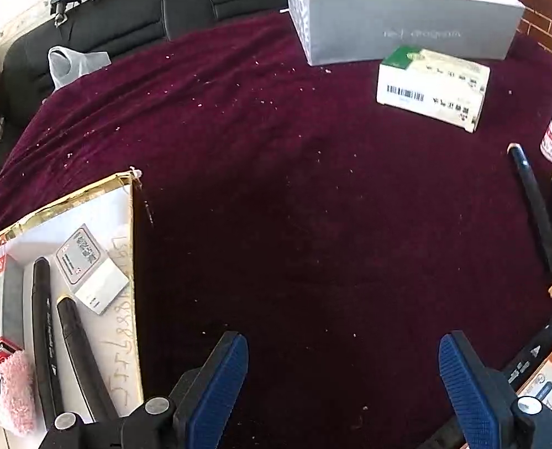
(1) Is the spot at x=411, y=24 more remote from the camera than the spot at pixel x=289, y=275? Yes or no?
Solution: yes
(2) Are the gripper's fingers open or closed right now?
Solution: The gripper is open, with its two fingers spread wide apart.
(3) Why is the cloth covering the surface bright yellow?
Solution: It's dark maroon, not yellow.
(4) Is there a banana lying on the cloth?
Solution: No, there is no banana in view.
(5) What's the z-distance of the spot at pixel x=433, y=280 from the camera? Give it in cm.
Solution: 17.9
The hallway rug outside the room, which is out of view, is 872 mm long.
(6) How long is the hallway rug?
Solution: The hallway rug is 872 mm long.
